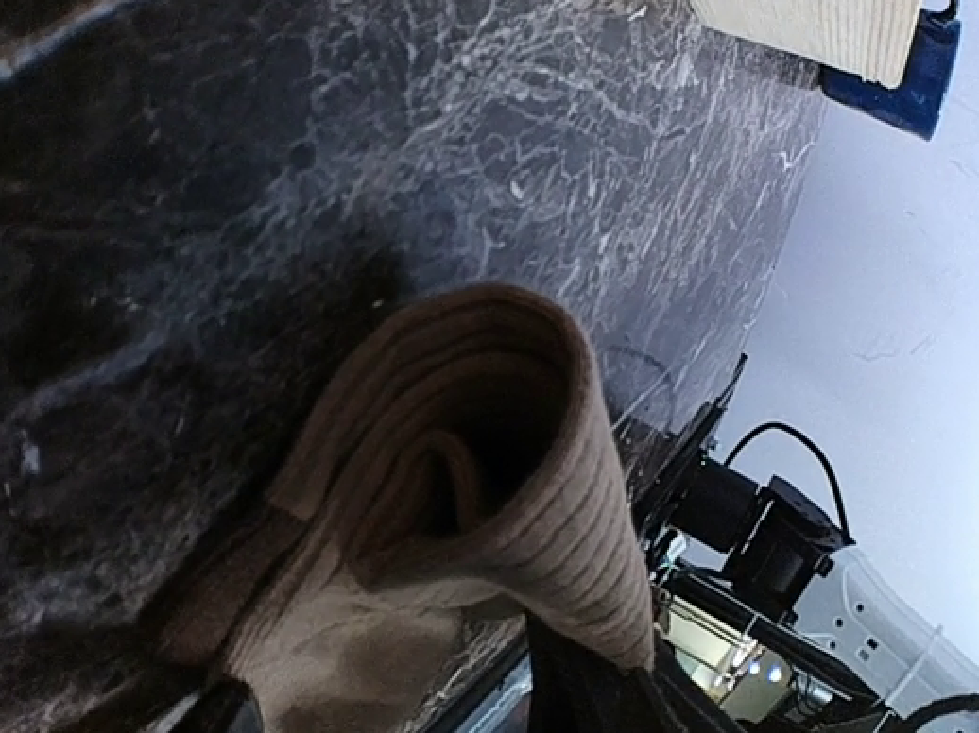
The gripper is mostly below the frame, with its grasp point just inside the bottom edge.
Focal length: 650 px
Question: Camera-to-tan-brown ribbed sock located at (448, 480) range? A rough figure will do. Tell me briefly.
Answer: The tan-brown ribbed sock sits about 10cm away.

Question: Which way and how far, horizontally and vertically, to line the fingers up with the tan-brown ribbed sock? A rough figure will do. Tell me briefly.
Answer: 0cm right and 3cm up should do it.

